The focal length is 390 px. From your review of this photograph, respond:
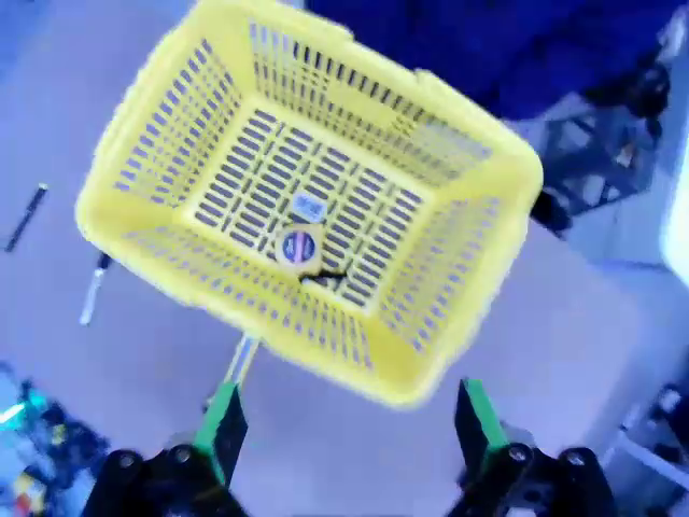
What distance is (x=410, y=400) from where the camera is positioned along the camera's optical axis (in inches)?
12.37

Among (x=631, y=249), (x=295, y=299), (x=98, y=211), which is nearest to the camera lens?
(x=98, y=211)

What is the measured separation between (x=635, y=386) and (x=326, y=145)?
2024mm

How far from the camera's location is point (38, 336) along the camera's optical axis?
46.4 cm

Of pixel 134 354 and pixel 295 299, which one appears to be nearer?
pixel 295 299

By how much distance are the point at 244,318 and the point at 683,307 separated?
7.676 feet

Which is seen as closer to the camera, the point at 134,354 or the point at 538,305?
the point at 134,354

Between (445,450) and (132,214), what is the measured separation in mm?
513

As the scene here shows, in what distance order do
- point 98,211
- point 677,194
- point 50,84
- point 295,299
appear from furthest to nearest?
point 677,194 > point 50,84 > point 295,299 > point 98,211

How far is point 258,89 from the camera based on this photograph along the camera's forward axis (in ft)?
1.454

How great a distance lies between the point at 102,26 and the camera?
44.3cm

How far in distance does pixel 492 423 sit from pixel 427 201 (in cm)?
41.3

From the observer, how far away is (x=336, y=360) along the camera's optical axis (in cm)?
31.3

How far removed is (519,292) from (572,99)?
1500 mm

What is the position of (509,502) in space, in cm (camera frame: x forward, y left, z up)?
(7.8, -4.0, -5.7)

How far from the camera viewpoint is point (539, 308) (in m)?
0.522

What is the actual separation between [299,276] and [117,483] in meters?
0.403

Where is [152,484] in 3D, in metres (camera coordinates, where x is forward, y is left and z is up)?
(0.082, 0.050, -0.055)

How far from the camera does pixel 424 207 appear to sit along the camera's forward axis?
19.35 inches

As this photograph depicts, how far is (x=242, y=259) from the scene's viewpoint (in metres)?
0.463

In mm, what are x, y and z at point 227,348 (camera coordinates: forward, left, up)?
(489, 153, -102)

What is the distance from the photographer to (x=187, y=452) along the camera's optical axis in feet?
0.302

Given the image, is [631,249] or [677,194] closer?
[677,194]
